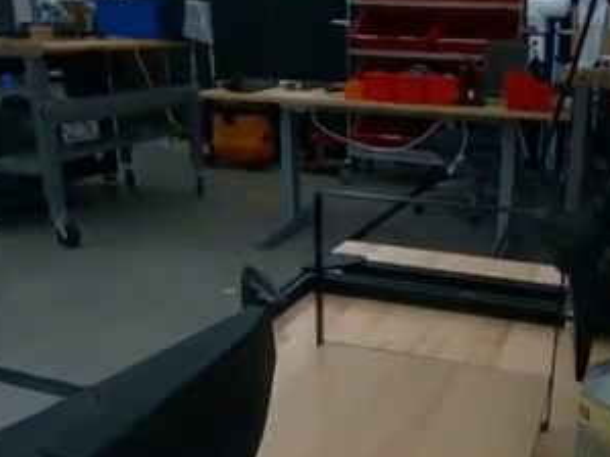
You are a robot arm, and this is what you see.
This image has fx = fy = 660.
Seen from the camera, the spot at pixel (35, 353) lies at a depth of 2.77 metres.
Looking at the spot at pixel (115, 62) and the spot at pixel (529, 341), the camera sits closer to the spot at pixel (529, 341).
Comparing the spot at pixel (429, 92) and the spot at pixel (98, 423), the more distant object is the spot at pixel (429, 92).
